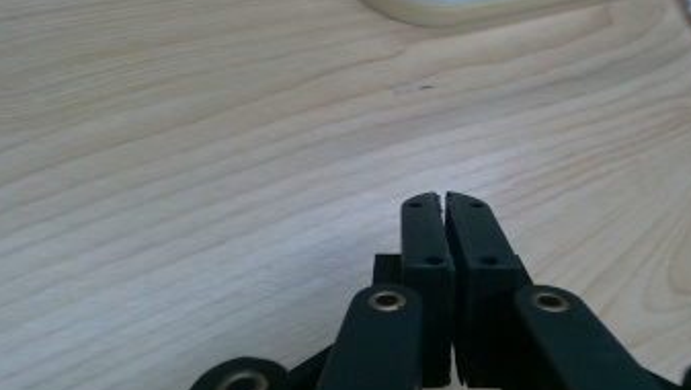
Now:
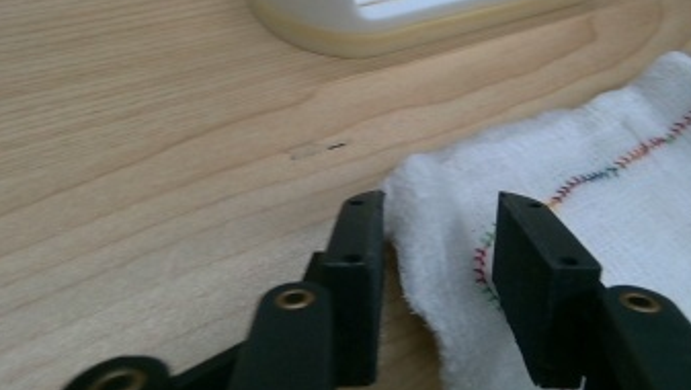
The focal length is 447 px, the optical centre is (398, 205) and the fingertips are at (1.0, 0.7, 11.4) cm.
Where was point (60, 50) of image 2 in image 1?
[220, 9]
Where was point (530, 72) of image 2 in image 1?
[562, 45]
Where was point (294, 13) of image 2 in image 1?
out of view
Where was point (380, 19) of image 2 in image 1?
out of view
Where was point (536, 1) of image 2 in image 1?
out of view
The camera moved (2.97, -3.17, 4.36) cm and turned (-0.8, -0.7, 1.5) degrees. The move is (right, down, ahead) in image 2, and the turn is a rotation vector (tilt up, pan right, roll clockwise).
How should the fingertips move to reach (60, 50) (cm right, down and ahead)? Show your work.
In image 1: (220, 9)
Lens distortion: small
With the camera's turn undone = (220, 9) rotated by (0.8, 0.7, -1.5) degrees = (220, 7)
Parallax in x = 220 - 60 = 160 px
Pixels from centre = 220 - 398 = -178 px
Depth = (focal length × move right - pixels from centre × move ahead) / parallax = (447 × 2.97 - (-178) × 4.36) / 160 = (1327.59 - (-776.08)) / 160 = 2103.67 / 160 = 13.1 cm
Right of the camera ≈ -10.0 cm
Down from the camera ≈ -4.7 cm
Offset = (right, down, depth) - fingertips = (-10.0, -4.7, 13.1) - (1.0, 0.7, 11.4) = (-11.0, -5.4, 1.7) cm
Between the fingers? no
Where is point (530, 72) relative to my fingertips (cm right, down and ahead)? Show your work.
In image 1: (562, 45)
Lens distortion: small
With the camera's turn undone = (562, 45) rotated by (0.8, 0.7, -1.5) degrees = (565, 33)
Parallax in y = 33 - 72 = -39 px
Pixels from centre = 33 - 205 = -172 px
Depth = (focal length × move down - pixels from centre × move ahead) / parallax = (447 × (-3.17) - (-172) × 4.36) / (-39) = (-1416.99 - (-749.92)) / (-39) = -667.07 / (-39) = 17.1 cm
Right of the camera = (x - centre x) × depth / focal length = (530 - 398) × 17.1 / 447 = 5.0 cm
Down from the camera = (y - centre y) × depth / focal length = (72 - 205) × 17.1 / 447 = -5.1 cm
Offset = (right, down, depth) - fingertips = (5.0, -5.1, 17.1) - (1.0, 0.7, 11.4) = (4.0, -5.8, 5.7) cm
Between the fingers? no
